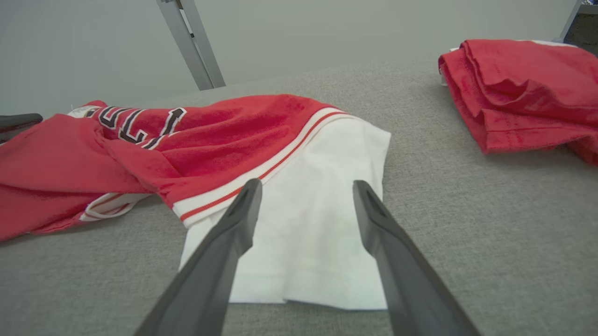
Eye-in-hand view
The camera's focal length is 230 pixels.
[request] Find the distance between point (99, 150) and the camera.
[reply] 16.5 centimetres.
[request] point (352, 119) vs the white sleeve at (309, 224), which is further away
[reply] Point (352, 119).
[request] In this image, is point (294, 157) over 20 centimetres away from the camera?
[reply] No.
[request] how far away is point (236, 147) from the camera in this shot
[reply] 16.4 centimetres.
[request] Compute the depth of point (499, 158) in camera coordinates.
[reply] 16.1 centimetres.
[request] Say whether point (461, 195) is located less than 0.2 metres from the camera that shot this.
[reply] Yes.
